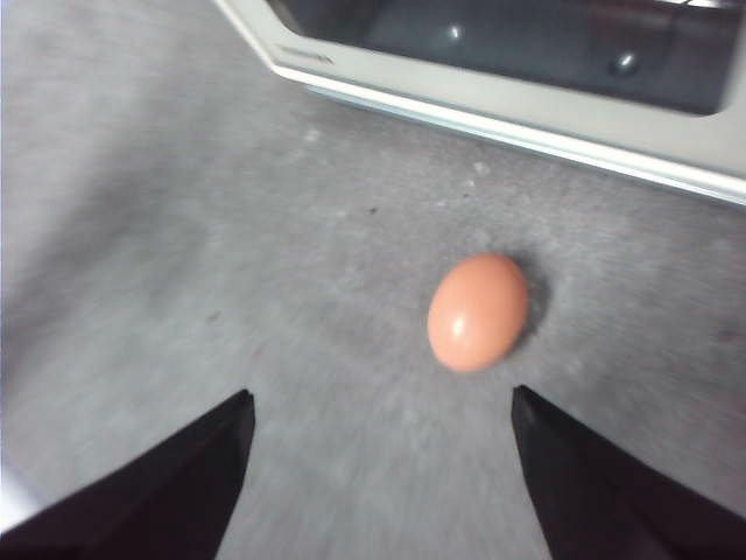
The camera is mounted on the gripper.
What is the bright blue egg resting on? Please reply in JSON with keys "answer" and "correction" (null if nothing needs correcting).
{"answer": "a grey, slightly marked surface", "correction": "the egg is orange-brown, not bright blue"}

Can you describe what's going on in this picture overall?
A camera looks down at a mottled grey surface where a single orange-brown egg lies between two dark gripper fingers reaching in from the bottom. Along the top is part of a pale-framed object with a dark, glossy panel. Soft reflections show on the grey surface.

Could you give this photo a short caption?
Gripper approaching an egg

Estimate the egg at 477,310's real width, not how big it looks in the image.
4.5 cm

